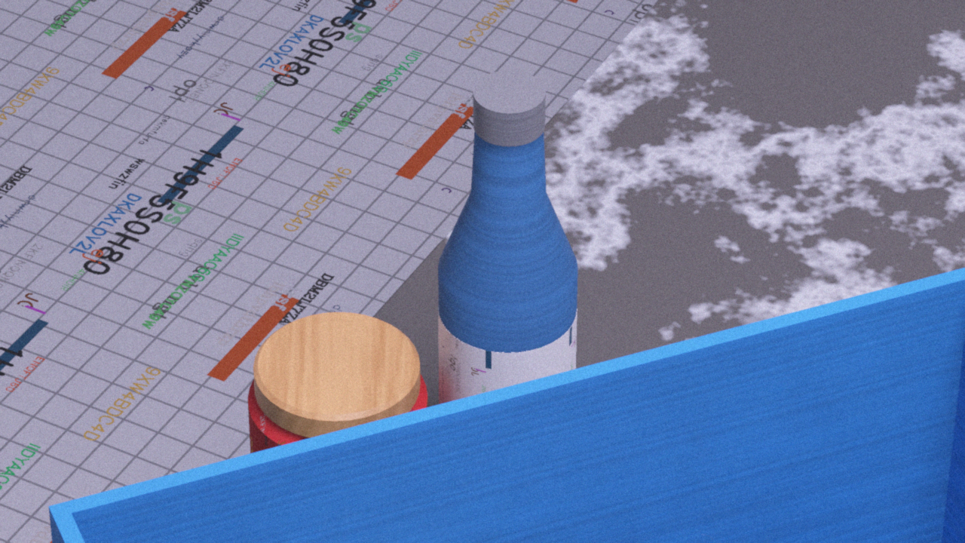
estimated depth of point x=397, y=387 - 1.57 meters.
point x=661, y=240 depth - 1.80 meters.
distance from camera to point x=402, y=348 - 1.59 meters.
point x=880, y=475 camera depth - 1.48 meters.
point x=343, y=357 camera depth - 1.58 meters.
